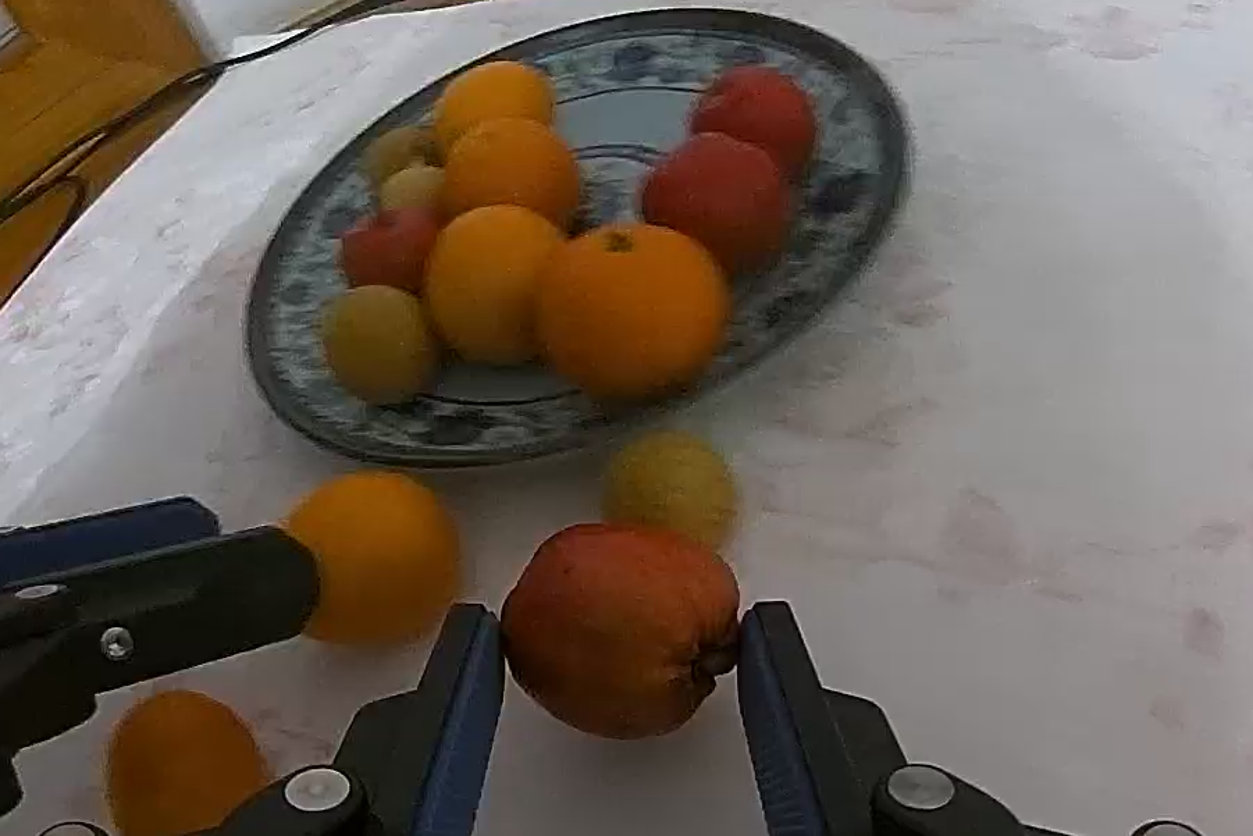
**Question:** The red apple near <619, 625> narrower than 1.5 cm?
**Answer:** no

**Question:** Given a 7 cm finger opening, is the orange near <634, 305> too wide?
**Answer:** no

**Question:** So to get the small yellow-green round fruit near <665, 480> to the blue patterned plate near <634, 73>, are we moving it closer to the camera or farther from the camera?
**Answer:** farther

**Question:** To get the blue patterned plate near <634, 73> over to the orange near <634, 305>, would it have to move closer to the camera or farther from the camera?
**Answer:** closer

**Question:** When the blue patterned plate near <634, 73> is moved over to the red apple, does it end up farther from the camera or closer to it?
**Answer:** closer

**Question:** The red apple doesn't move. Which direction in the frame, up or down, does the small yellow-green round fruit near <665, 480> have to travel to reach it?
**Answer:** down

